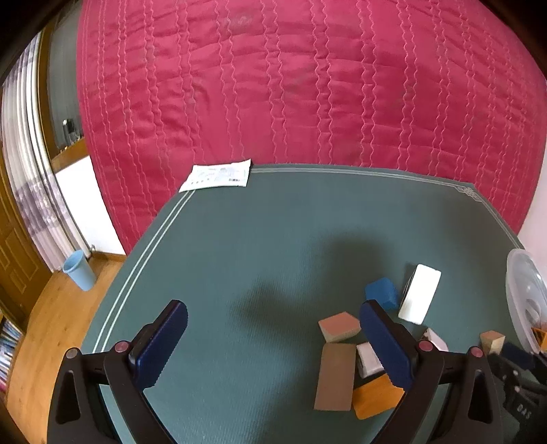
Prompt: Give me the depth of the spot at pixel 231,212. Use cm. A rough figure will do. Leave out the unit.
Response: 33

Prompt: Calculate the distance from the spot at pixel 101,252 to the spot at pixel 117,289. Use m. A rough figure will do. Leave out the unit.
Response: 1.49

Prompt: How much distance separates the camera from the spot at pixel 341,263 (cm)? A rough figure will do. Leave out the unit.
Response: 24

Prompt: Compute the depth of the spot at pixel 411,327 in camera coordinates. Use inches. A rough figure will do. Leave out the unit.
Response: 7

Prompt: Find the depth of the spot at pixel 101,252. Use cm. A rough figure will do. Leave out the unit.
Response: 121

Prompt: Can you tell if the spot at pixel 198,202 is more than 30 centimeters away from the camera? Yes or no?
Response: yes

